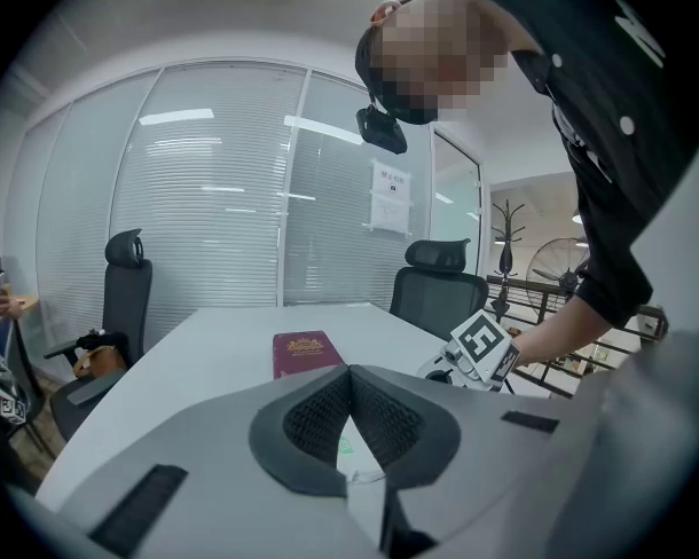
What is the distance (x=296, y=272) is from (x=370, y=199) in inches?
25.11

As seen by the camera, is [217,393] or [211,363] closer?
[217,393]

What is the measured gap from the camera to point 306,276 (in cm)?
96.9

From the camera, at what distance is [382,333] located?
63.8 cm

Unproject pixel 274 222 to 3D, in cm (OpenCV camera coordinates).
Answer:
(-39.6, -30.1, 84.2)

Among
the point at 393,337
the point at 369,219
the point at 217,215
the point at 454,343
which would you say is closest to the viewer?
the point at 454,343

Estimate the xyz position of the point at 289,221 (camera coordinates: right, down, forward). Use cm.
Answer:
(-32.4, -31.3, 87.4)

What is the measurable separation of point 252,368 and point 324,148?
3.606ft

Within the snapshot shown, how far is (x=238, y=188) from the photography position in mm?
733

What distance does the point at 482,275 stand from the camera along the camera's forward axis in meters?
1.661

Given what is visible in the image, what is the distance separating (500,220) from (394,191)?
1625mm

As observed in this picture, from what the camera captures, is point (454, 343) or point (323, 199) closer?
point (454, 343)

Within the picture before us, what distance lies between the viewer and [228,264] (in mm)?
789

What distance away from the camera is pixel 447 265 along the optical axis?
0.667 metres

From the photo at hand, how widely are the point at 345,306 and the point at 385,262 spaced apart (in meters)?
0.432

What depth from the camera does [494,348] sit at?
182mm

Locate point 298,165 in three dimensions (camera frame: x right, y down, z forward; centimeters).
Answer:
(-27.8, -62.7, 82.3)

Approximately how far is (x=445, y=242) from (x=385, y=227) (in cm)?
47.8

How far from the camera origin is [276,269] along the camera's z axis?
89.4 cm

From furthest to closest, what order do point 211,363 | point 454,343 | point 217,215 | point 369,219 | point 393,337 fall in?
point 369,219 → point 217,215 → point 393,337 → point 211,363 → point 454,343

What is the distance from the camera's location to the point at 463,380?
0.208 m

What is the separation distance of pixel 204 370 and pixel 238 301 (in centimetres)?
58.8

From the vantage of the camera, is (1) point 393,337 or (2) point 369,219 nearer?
(1) point 393,337
